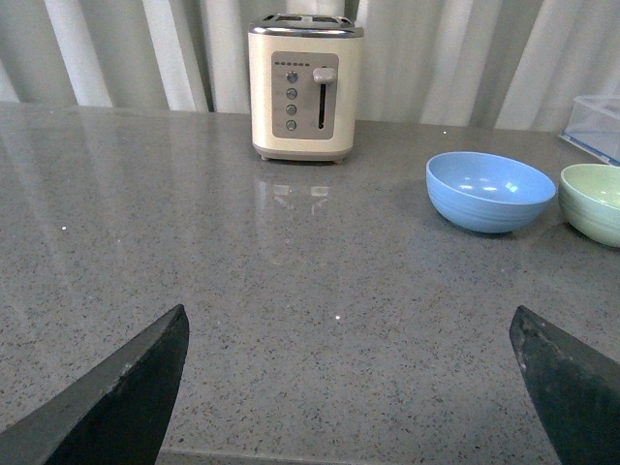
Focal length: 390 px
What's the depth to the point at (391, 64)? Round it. 0.73 metres
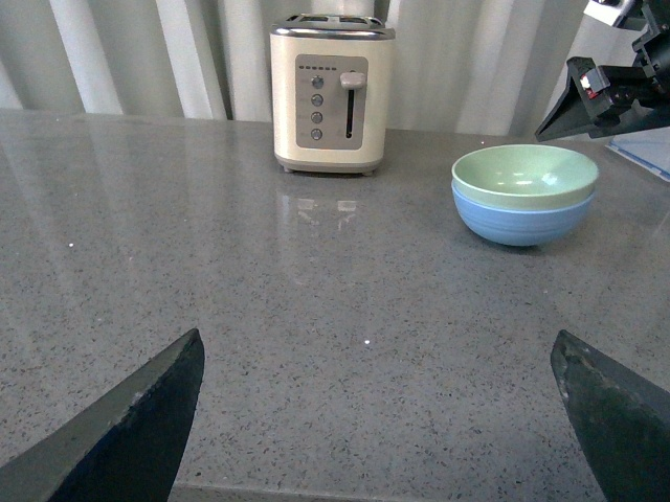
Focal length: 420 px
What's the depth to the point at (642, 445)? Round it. 0.07 metres
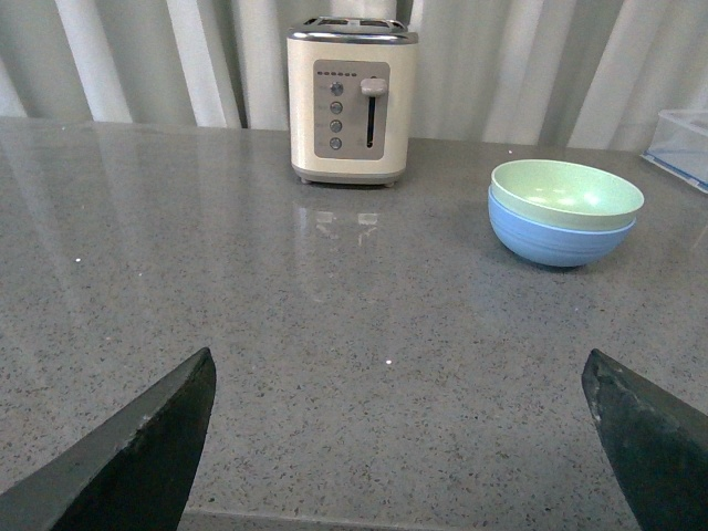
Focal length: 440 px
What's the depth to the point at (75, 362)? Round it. 0.30 metres
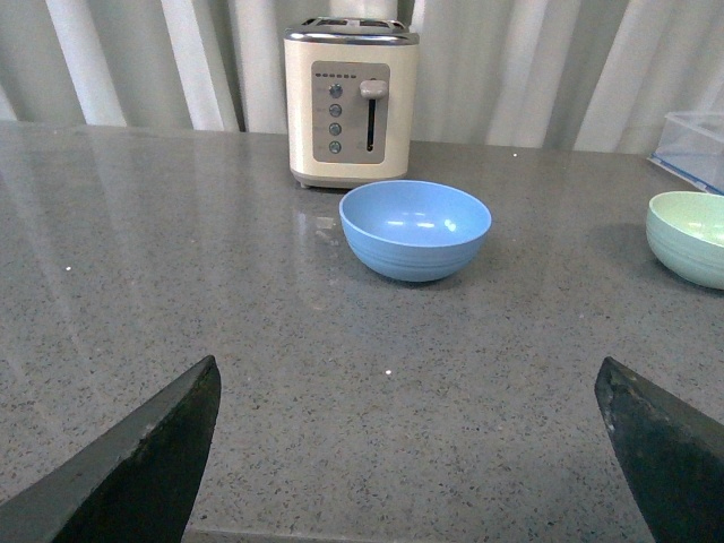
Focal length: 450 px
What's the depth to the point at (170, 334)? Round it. 0.33 metres
